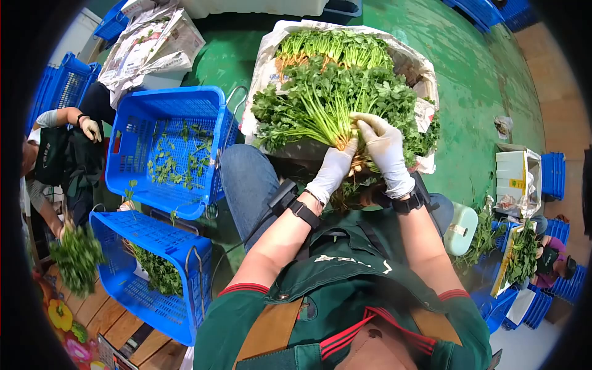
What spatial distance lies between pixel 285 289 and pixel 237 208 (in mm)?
223

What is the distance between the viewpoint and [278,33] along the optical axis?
439mm

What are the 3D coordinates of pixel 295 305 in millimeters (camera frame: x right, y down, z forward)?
(-13, 119, 171)

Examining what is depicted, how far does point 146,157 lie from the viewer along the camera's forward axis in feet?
2.462

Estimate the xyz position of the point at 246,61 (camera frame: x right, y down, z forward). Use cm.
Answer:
(-31.2, -65.6, 75.9)

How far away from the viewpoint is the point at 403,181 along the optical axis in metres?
0.287

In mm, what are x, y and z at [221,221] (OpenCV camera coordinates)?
(-408, 141, 824)

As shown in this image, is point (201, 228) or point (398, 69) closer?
point (398, 69)

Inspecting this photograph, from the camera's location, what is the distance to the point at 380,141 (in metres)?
0.282

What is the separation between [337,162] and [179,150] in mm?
820

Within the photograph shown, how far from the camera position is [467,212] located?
0.676 metres

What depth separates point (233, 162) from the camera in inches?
13.87

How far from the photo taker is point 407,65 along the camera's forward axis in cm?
51.3

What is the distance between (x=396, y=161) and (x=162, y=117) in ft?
3.541

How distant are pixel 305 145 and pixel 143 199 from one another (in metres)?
0.712

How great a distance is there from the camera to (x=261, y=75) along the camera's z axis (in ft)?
1.453

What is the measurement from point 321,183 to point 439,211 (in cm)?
32.3

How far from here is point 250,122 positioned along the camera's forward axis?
1.546 feet

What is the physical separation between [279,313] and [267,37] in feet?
2.258
